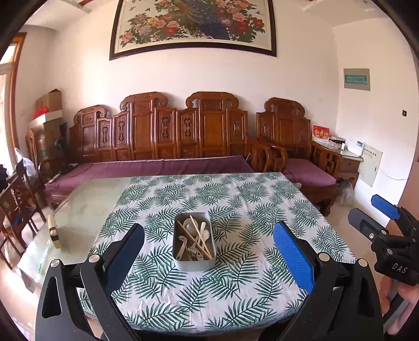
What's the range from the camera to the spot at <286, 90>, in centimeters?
144 cm
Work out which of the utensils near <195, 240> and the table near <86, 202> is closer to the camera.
the utensils
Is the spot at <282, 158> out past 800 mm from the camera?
yes
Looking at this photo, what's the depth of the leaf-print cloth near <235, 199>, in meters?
0.74 m
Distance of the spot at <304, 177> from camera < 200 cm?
yes
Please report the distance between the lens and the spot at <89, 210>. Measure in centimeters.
61 cm
